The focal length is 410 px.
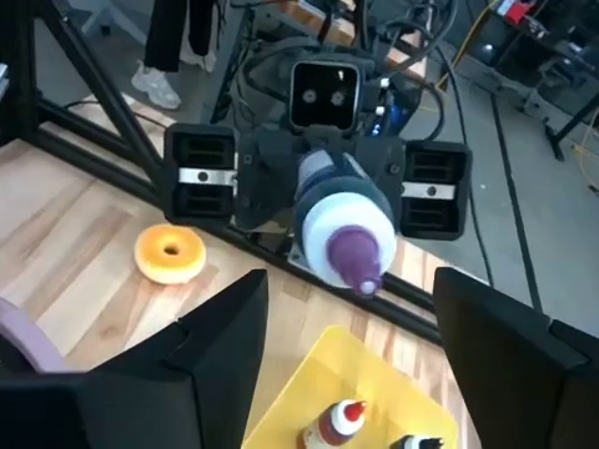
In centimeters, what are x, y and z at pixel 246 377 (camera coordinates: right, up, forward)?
(-1.1, -3.2, 8.5)

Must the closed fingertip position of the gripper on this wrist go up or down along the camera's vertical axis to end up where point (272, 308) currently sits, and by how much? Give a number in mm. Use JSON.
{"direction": "down", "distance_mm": 92}

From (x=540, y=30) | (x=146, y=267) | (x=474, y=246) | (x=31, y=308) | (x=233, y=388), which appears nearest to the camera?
(x=233, y=388)

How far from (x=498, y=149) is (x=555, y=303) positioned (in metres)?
1.610

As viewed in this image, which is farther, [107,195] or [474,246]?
[474,246]

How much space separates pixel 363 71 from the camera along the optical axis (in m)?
0.251

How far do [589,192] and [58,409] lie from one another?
14.527ft

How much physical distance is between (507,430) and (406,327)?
1.782ft

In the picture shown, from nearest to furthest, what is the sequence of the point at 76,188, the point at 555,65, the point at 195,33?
the point at 76,188
the point at 195,33
the point at 555,65

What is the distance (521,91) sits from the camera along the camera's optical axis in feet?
13.563

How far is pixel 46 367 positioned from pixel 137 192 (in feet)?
1.233

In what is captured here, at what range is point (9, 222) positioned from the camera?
47.9 centimetres

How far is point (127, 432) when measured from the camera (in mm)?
43

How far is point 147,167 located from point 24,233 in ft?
0.508

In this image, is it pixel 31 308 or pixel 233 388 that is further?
pixel 31 308

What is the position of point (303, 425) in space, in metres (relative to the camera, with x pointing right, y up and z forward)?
(0.005, -0.222, 0.450)

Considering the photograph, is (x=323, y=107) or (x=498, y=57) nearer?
(x=323, y=107)

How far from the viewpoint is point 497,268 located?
2280mm

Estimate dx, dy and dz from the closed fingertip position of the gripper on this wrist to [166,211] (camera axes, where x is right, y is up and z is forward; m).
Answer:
(-0.096, 0.026, 0.142)

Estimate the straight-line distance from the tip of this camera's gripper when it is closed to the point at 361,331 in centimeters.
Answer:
47.7

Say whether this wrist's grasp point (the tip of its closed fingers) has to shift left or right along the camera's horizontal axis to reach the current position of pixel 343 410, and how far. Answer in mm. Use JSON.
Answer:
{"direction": "right", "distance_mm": 24}

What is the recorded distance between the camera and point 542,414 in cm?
6.3

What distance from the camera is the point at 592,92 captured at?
3943 millimetres

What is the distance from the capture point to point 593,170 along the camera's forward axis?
394.3 cm

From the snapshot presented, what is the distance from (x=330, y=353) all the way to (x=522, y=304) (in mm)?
463

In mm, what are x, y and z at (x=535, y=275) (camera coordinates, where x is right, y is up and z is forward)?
(1422, -304, 2364)

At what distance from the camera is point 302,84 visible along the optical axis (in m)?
0.253
